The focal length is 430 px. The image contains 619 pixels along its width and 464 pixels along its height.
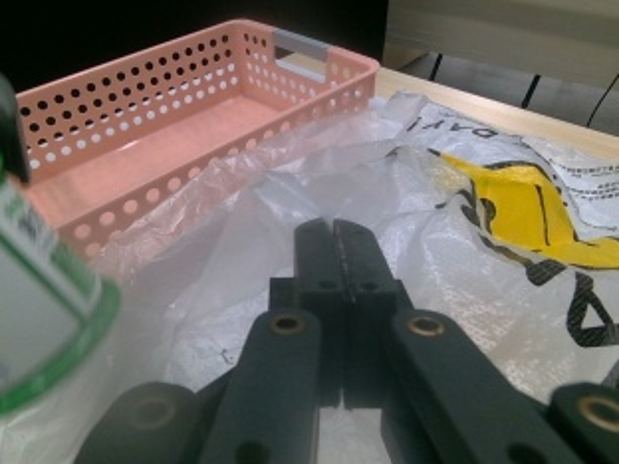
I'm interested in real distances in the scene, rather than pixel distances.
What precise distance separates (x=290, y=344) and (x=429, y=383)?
2.1 centimetres

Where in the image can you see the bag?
[487,191]

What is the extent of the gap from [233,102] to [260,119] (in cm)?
6.0

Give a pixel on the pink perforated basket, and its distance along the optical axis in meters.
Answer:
(169,119), 0.459 meters

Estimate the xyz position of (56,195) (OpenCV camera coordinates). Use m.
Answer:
(-0.231, -0.033, 0.381)

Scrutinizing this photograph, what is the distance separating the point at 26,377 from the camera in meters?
0.086

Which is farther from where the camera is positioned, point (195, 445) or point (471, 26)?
point (471, 26)

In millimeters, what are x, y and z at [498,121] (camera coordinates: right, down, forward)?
(193, -113, 446)

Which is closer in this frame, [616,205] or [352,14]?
[616,205]

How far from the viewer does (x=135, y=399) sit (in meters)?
0.057

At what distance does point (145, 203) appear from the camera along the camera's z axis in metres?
0.259

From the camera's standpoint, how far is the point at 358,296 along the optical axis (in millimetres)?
78

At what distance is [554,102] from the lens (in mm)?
1707

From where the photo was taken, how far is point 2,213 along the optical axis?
0.252ft

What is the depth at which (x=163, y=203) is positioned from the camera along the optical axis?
269 millimetres

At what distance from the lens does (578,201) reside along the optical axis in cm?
31.7

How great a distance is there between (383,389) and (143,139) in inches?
16.99

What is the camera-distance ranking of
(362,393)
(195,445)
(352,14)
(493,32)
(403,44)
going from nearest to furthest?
(195,445) < (362,393) < (352,14) < (493,32) < (403,44)

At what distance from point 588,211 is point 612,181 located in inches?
1.41
